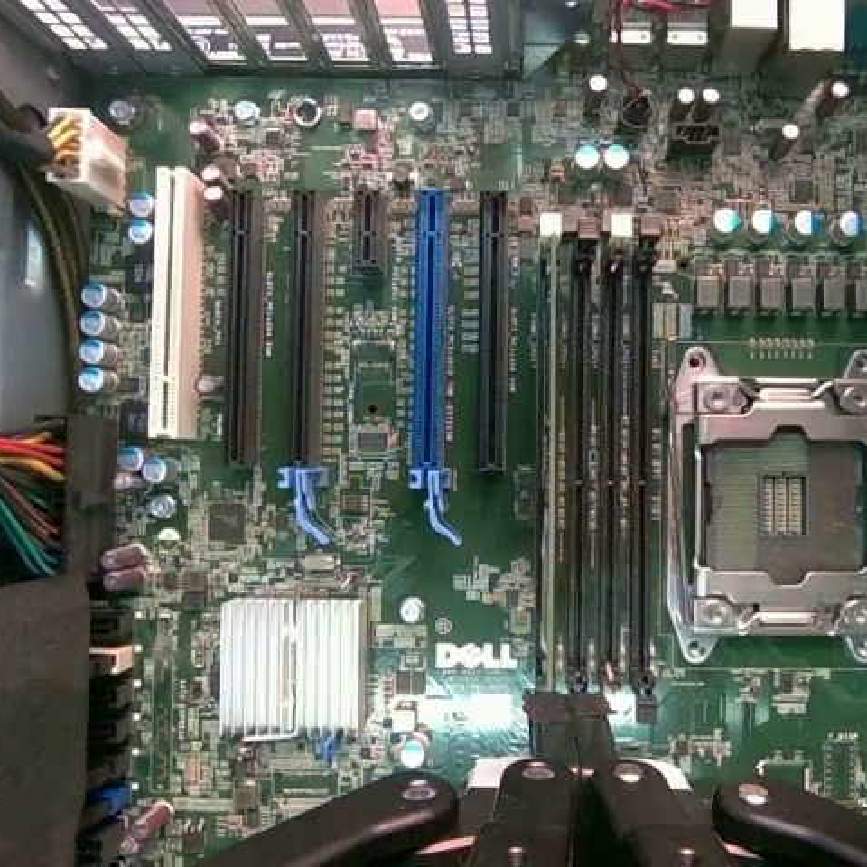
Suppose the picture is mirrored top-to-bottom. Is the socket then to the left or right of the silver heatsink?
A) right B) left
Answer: A
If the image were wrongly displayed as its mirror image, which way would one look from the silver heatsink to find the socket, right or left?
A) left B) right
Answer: A
